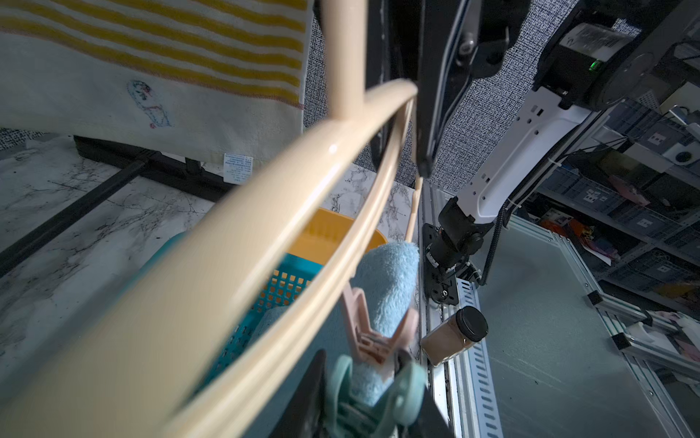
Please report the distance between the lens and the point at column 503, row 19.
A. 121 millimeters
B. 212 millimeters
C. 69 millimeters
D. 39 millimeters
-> A
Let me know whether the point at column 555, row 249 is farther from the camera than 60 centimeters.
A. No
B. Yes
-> B
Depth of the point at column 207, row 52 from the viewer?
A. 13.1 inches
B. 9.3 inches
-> B
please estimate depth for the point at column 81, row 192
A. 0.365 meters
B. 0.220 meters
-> A
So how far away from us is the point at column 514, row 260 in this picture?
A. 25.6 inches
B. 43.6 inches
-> A
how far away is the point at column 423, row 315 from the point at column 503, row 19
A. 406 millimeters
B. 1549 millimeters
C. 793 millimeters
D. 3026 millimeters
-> A
